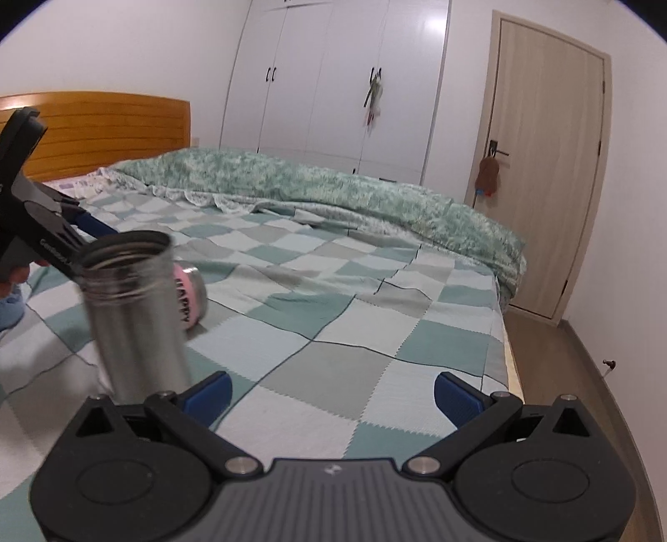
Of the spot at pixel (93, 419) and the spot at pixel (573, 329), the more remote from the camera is the spot at pixel (573, 329).
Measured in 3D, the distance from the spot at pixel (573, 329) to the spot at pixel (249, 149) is 2.68 m.
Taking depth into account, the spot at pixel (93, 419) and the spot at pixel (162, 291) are 0.09 m apart.
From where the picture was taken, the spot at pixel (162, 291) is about 0.14 m away.
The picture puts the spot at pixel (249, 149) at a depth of 2.19 m.
